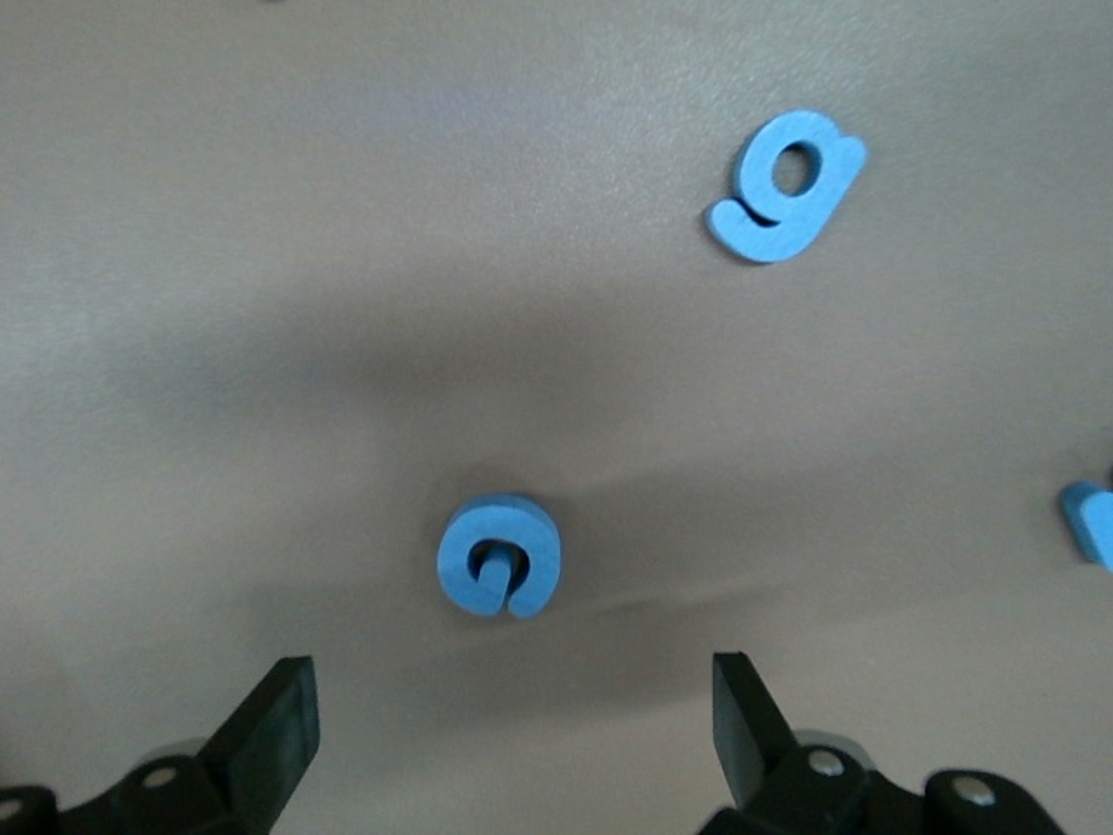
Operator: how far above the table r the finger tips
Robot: 2.2cm
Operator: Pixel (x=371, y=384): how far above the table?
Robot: 0.0cm
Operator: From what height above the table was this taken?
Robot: 16.3cm
